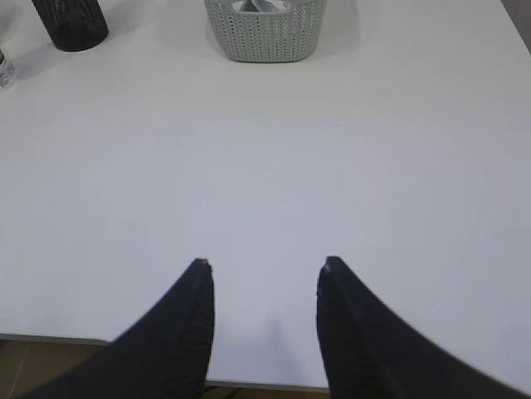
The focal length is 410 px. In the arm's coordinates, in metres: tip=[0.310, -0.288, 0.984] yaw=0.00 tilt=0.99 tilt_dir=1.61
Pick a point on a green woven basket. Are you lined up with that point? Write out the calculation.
Green woven basket: at (266, 29)
Where the gripper would land if it went straight down: (277, 373)
Gap right in the image ≈ 0.000 m
Gap up in the image ≈ 0.369 m
Image right, in the arm's axes = (cos(yaw), sin(yaw)) = (cos(0.00), sin(0.00)) = (1.000, 0.000)
Image up, in the arm's axes = (-sin(yaw), cos(yaw)) = (0.000, 1.000)
Move = gap right · image right + gap up · image up = 0.000 · (1.000, 0.000) + 0.369 · (0.000, 1.000) = (0.000, 0.369) m
Goal = tip + move = (0.310, -0.288) + (0.000, 0.369) = (0.310, 0.081) m
Length of the move = √(0.000² + 0.369²) = 0.369 m
Lined up (within 0.02 m)? 0.369 ≥ 0.02, so no
